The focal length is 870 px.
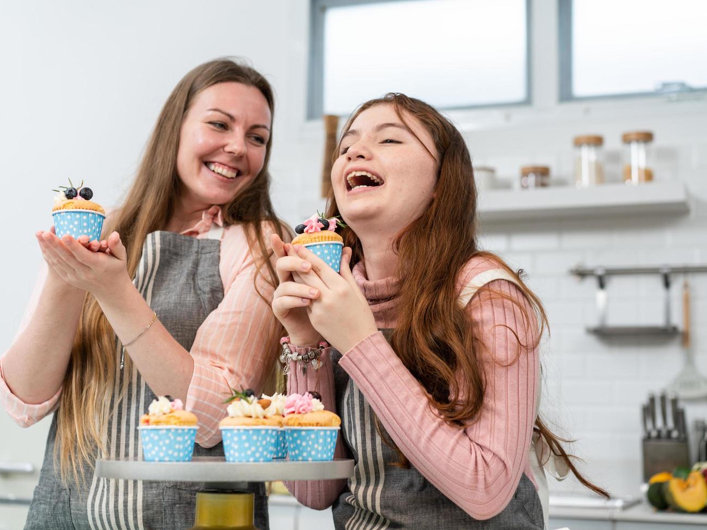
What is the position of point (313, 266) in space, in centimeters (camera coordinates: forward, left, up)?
(145, 7, 0)

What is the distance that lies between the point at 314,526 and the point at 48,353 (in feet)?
6.38

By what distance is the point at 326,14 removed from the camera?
4.78 metres

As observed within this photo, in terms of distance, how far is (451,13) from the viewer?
4548 millimetres

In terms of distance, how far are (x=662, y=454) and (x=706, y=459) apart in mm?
166

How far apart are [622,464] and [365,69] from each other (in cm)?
238

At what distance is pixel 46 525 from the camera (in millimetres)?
1780

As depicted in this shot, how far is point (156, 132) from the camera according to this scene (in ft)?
6.84

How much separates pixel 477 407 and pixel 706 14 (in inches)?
134

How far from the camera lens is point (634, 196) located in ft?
12.0

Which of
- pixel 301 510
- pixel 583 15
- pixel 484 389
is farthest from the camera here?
pixel 583 15

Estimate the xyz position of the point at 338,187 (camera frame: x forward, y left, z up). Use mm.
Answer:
(1694, 28, 149)

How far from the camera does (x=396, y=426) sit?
1.37 meters

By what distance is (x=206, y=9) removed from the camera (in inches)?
189

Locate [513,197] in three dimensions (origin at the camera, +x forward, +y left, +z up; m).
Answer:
(3.87, -0.70, 0.30)

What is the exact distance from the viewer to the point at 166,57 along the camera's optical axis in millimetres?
4803

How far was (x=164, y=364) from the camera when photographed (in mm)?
1596

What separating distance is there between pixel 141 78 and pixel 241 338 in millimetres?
3422

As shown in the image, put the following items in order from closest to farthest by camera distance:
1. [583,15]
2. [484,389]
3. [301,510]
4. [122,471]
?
1. [122,471]
2. [484,389]
3. [301,510]
4. [583,15]

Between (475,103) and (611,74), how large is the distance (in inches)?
26.4

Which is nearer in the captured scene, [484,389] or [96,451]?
[484,389]

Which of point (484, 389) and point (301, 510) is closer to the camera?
point (484, 389)

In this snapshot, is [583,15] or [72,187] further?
[583,15]
